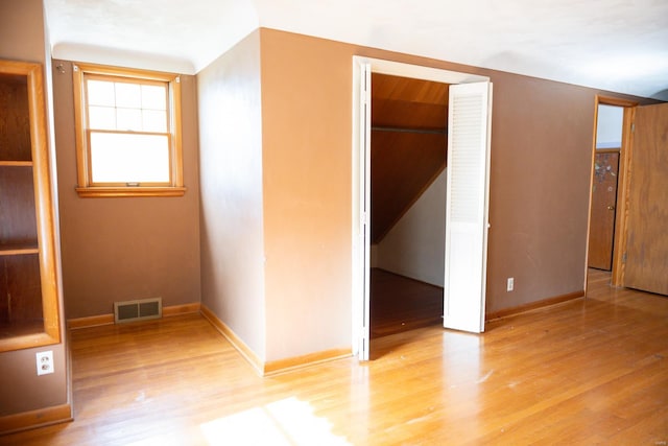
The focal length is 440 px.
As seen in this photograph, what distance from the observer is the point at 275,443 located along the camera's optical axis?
7.18 ft

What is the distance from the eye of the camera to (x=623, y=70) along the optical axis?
4.21m

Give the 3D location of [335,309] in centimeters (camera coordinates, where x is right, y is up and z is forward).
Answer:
(1, -62, 315)

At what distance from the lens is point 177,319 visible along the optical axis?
4.06 metres

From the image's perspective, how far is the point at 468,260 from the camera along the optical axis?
3672 millimetres

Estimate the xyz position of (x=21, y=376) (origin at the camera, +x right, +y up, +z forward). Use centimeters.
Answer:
(-162, -80, 229)

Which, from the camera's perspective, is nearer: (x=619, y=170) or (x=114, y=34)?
(x=114, y=34)

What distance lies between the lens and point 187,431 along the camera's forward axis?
229cm

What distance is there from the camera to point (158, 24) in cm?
308

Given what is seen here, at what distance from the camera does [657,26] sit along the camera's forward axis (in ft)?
10.2

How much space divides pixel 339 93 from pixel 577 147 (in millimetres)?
2870

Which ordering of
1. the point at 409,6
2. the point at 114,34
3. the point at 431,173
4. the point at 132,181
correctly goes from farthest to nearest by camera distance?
the point at 431,173 → the point at 132,181 → the point at 114,34 → the point at 409,6

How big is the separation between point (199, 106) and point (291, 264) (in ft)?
6.36

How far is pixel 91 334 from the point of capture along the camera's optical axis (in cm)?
365

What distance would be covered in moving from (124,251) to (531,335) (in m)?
3.59

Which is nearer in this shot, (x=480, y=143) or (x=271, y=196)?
(x=271, y=196)

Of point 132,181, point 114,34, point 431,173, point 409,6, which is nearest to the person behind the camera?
point 409,6

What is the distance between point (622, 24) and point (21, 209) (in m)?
3.99

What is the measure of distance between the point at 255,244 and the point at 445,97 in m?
2.27

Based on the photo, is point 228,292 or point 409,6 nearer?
point 409,6

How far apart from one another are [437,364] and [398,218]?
295 centimetres

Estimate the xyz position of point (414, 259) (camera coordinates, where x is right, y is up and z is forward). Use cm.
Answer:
(104, -47, 566)

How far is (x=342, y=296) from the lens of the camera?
317 cm
